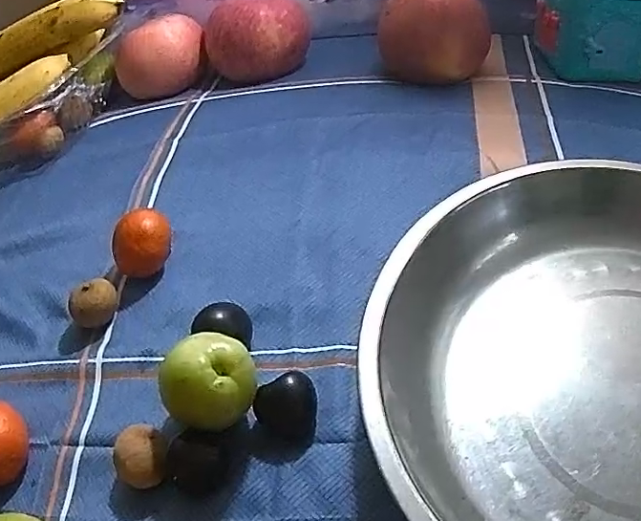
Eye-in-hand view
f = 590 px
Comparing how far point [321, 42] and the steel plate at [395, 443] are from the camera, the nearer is the steel plate at [395, 443].
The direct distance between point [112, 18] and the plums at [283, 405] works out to 34.0 cm.
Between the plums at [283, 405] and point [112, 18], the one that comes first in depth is the plums at [283, 405].
